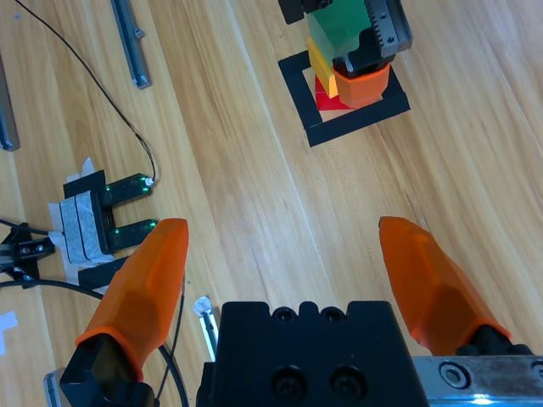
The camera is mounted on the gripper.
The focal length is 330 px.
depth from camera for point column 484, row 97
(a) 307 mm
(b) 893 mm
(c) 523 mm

(a) 307 mm

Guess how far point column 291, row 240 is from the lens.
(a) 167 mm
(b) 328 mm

(b) 328 mm

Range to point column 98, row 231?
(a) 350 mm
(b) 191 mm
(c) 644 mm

(a) 350 mm

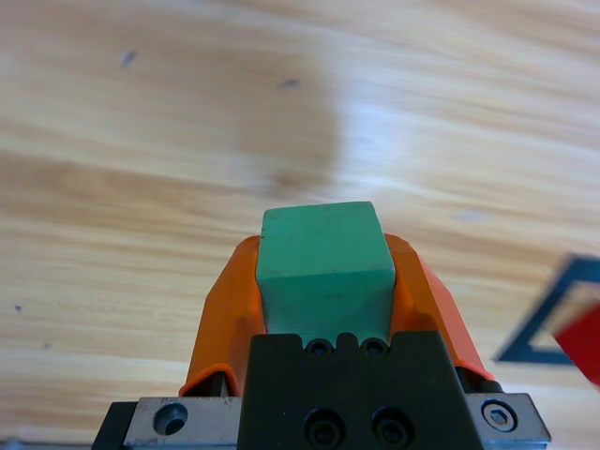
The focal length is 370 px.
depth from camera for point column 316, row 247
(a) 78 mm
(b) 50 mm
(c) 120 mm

(c) 120 mm

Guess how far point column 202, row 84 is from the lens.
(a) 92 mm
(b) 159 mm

(b) 159 mm

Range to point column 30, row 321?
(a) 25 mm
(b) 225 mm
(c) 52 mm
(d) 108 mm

(b) 225 mm

